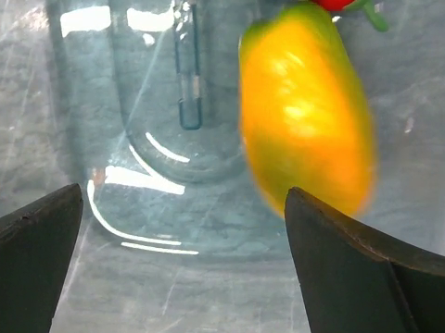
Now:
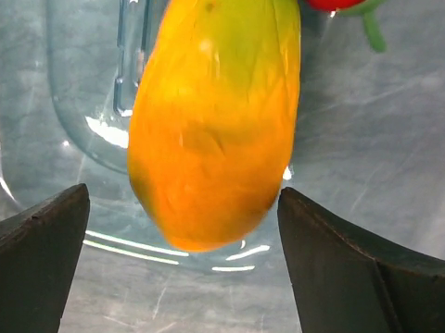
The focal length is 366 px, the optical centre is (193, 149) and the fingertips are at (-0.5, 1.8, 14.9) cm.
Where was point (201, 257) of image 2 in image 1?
[206, 253]
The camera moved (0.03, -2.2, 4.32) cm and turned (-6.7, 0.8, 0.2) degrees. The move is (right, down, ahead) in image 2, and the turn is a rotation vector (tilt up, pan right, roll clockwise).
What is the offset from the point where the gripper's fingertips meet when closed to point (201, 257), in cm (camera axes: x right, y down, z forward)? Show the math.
Same point in image 1: (206, 253)
Lens distortion: small
Corrected for the turn = (206, 253) rotated by (6.7, -0.8, -0.2) degrees = (201, 208)
Disparity in y = 208 - 257 = -49 px
Pixels from centre = 208 - 149 = 59 px
Depth = (focal length * move down - pixels from centre * move ahead) / disparity = (366 * (-2.2) - 59 * 4.32) / (-49) = (-805.2 - 254.88) / (-49) = -1060.08 / (-49) = 21.6 cm
Right of the camera = (x - centre x) * depth / focal length = (201 - 193) * 21.6 / 366 = 0.5 cm
Down from the camera = (y - centre y) * depth / focal length = (257 - 149) * 21.6 / 366 = 6.4 cm
From the fingertips = (right, down, depth) - fingertips = (0.5, 6.4, 21.6) - (-0.5, 1.8, 14.9) = (1.0, 4.6, 6.7) cm
Between the fingers? no
